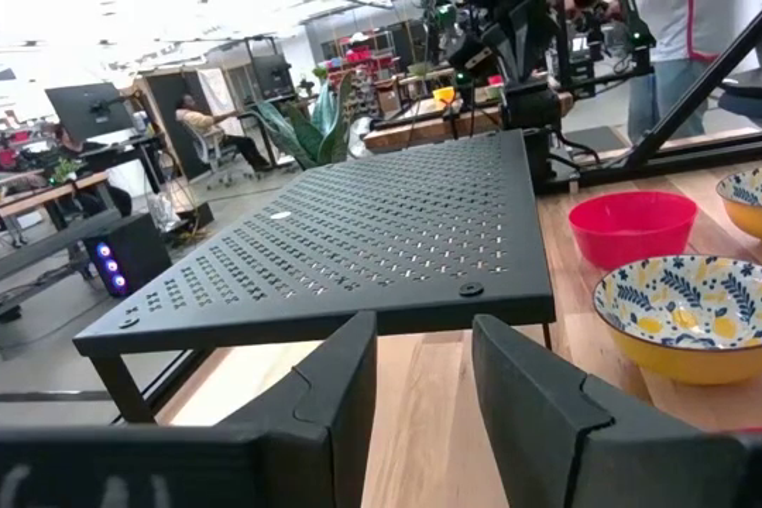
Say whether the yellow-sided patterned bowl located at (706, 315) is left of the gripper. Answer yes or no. no
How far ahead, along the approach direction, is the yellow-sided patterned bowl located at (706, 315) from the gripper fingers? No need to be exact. 21 centimetres
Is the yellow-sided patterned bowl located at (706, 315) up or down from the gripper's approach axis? down
